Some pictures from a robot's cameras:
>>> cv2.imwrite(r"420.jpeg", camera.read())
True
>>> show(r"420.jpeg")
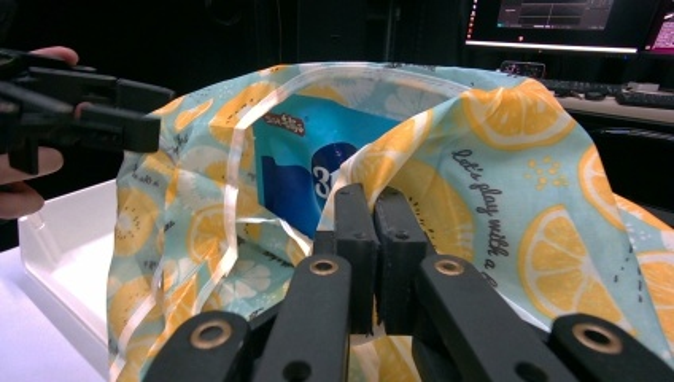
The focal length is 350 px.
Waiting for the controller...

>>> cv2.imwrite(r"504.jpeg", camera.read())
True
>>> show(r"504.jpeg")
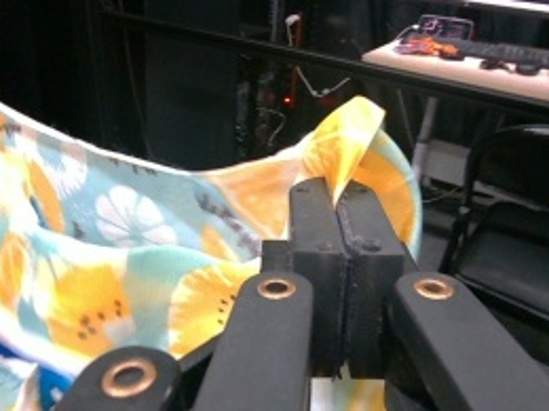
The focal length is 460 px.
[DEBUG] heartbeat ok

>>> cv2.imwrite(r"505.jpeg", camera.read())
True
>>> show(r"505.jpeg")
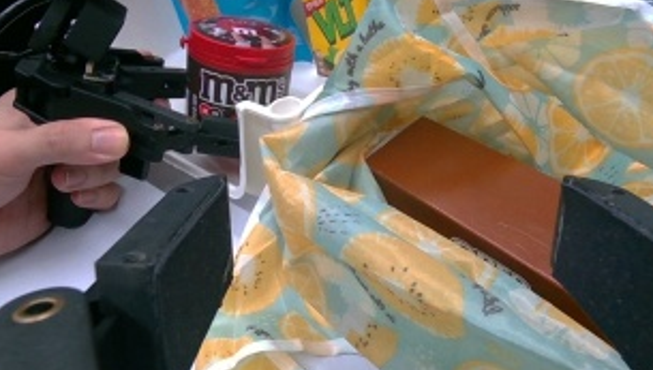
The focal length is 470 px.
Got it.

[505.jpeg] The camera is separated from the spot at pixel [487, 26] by 8.8 in.
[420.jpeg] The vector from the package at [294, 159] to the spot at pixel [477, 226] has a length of 5.5 in.
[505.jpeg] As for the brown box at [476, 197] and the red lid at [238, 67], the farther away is the red lid.
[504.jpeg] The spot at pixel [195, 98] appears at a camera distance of 64.2 in.
